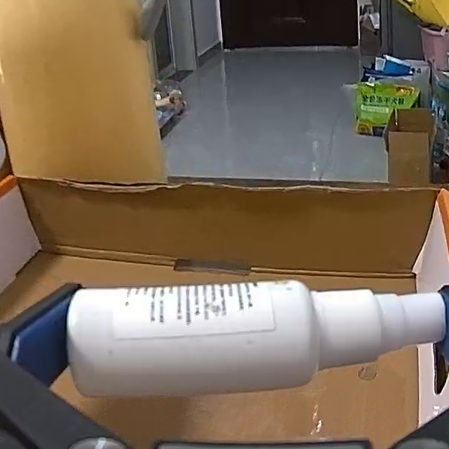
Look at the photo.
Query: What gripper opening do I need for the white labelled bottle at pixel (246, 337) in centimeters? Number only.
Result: 2.4
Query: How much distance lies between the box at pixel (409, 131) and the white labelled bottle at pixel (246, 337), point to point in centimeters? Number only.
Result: 201.4
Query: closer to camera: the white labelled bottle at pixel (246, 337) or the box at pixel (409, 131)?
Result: white labelled bottle
